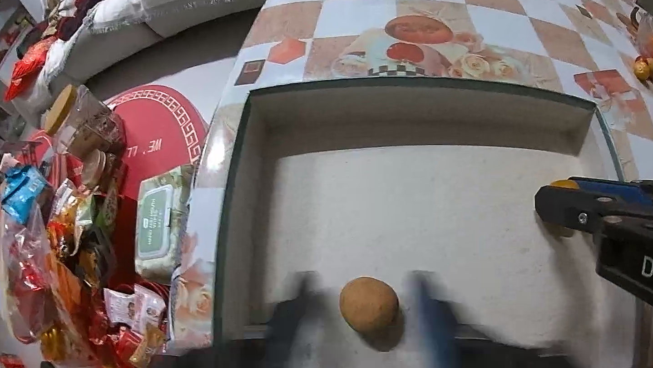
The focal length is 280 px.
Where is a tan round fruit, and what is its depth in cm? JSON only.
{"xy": [368, 303], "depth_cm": 10.7}
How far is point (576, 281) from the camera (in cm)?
12.3
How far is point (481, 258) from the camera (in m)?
0.131
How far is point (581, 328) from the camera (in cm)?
11.4
